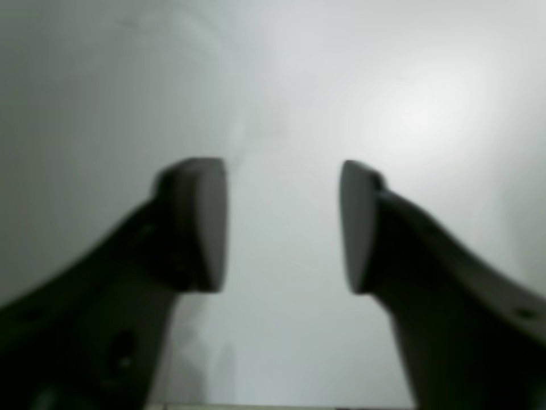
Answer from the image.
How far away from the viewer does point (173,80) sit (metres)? 0.225
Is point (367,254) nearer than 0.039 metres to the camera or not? Nope.
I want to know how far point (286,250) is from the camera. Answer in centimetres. 23.1
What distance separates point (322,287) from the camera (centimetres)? 23.4
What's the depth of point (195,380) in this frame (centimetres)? 21.4
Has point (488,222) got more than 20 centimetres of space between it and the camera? Yep.
